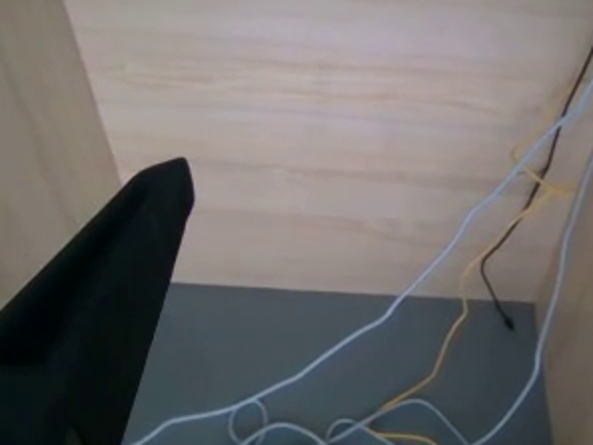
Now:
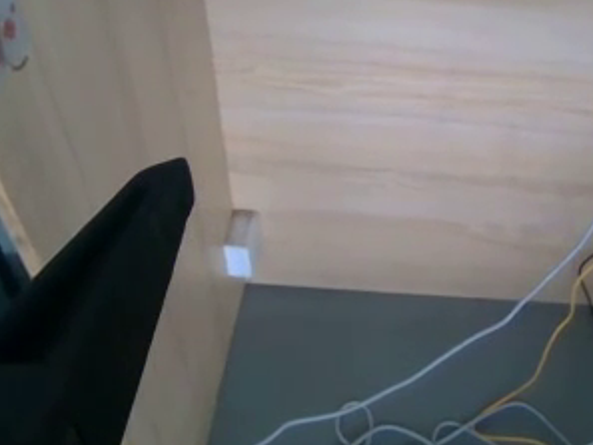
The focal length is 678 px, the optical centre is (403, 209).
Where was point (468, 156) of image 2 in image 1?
[351, 151]
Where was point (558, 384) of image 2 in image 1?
[459, 381]
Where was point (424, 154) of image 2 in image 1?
[307, 149]
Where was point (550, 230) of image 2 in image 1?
[447, 226]
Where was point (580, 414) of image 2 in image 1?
[478, 411]
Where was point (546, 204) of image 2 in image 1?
[438, 199]
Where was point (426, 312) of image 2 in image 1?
[333, 309]
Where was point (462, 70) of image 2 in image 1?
[329, 64]
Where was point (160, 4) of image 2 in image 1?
out of view
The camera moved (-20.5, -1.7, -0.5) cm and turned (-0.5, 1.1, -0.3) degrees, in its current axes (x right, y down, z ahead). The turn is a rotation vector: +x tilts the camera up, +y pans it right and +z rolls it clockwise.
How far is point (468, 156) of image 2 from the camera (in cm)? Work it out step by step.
In image 1: (351, 151)
Lens distortion: small
With the camera's turn undone = (351, 151) rotated by (0.5, -1.1, 0.3) degrees = (338, 145)
Shift in x = 338 - 468 = -130 px
Pixels from centre = 338 - 403 = -65 px
Depth = (focal length · move right - pixels from centre · move ahead) / shift = (678 · (-20.5) - (-65) · (-0.5)) / (-130) = (-13899 - 32.5) / (-130) = -13931.5 / (-130) = 107.2 cm
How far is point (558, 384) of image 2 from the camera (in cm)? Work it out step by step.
In image 1: (459, 381)
Lens distortion: small
With the camera's turn undone = (459, 381) rotated by (0.5, -1.1, 0.3) degrees = (445, 375)
Shift in x = 445 - 558 = -113 px
Pixels from centre = 445 - 403 = 42 px
Depth = (focal length · move right - pixels from centre · move ahead) / shift = (678 · (-20.5) - 42 · (-0.5)) / (-113) = (-13899 - (-21)) / (-113) = -13878 / (-113) = 122.8 cm
